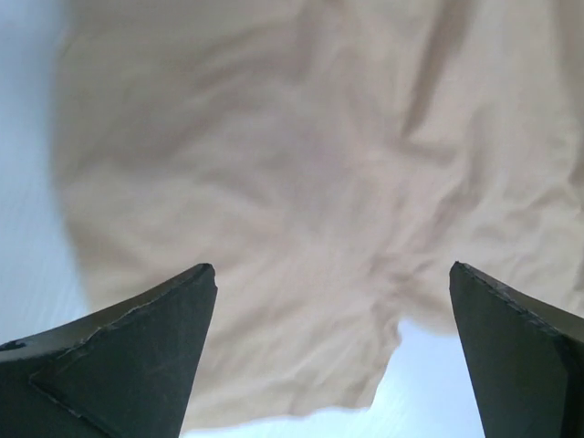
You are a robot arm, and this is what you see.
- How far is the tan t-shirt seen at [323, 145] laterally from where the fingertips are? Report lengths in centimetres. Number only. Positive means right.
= -0.5
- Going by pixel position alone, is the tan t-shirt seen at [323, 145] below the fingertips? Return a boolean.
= False
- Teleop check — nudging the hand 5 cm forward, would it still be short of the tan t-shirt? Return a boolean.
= True
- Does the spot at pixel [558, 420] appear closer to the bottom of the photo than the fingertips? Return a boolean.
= True
